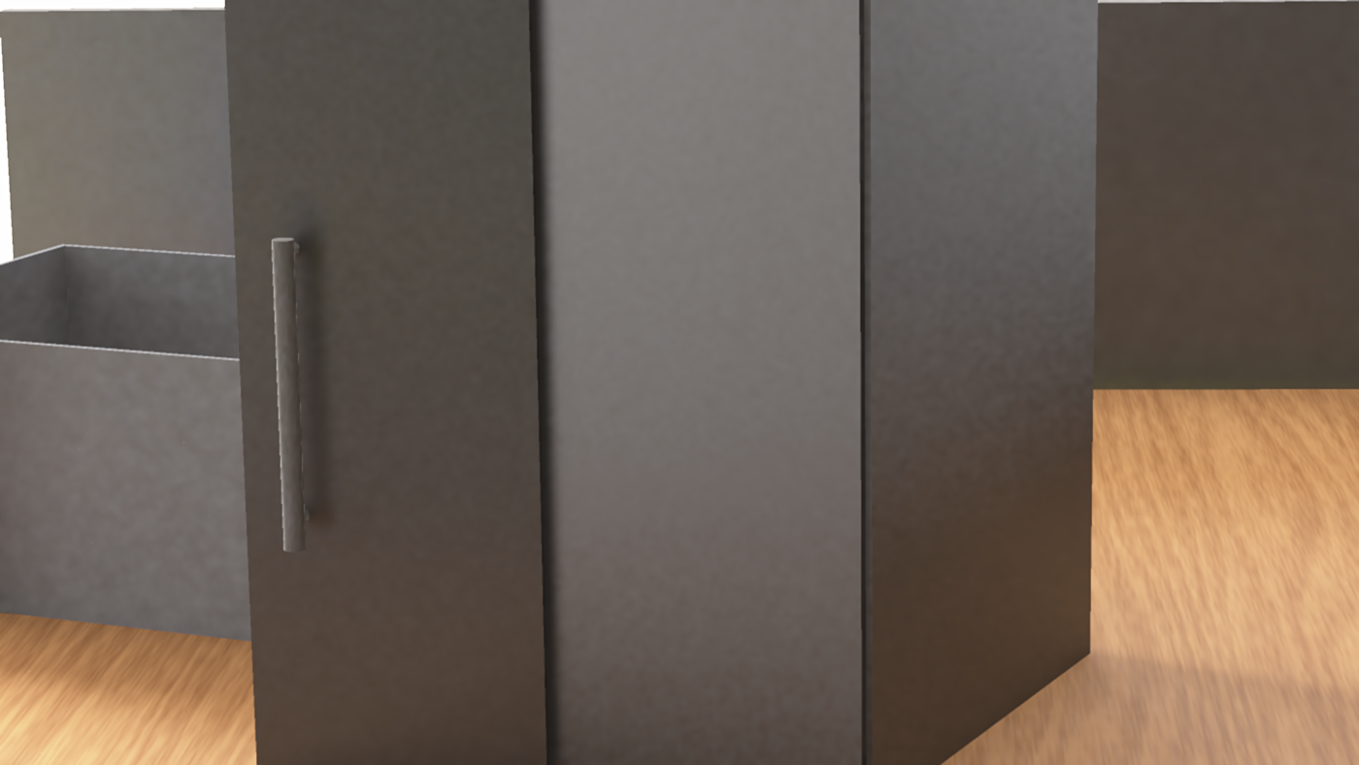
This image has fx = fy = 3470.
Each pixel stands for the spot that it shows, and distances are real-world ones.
1. Give me the direct distance from the point at (768, 505) to the point at (1189, 181).
Around 1.05 m
2. Are the camera and the point at (1189, 181) less than 6 m apart?
Yes
3. Distance of the point at (16, 320) relative to the point at (946, 275)?
Around 0.83 m
